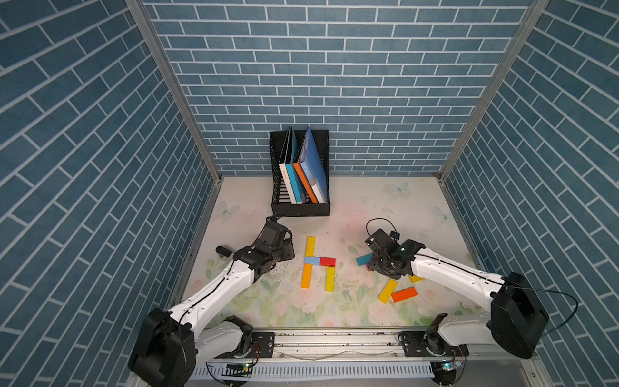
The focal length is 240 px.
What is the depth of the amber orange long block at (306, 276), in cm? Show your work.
True size ≈ 8.6 cm
Edge pixels: (306, 264), (306, 288)
Size in pixels = 288 − 264 = 24 px
Depth = focal length × true size ÷ size in pixels = 240 × 8.6 ÷ 24 = 86.0 cm
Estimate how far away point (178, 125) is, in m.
0.951
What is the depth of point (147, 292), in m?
0.774
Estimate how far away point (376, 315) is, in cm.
81.7
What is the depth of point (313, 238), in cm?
99.9
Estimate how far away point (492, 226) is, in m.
0.928
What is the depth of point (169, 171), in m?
0.886
